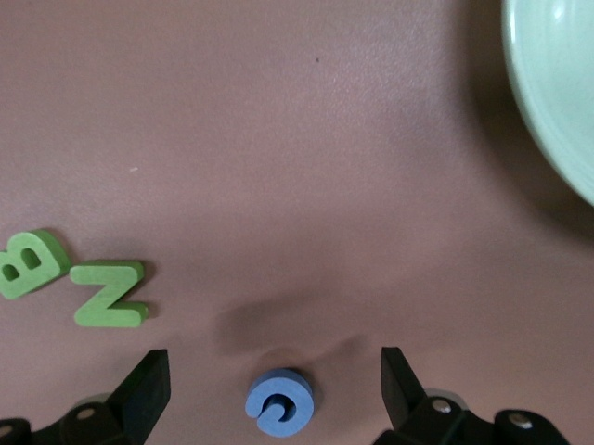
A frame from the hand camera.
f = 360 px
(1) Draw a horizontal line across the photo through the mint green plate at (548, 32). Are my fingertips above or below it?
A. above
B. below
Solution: B
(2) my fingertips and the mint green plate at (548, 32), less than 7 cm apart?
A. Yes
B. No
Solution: B
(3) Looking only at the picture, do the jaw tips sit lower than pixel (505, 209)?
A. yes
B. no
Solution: A
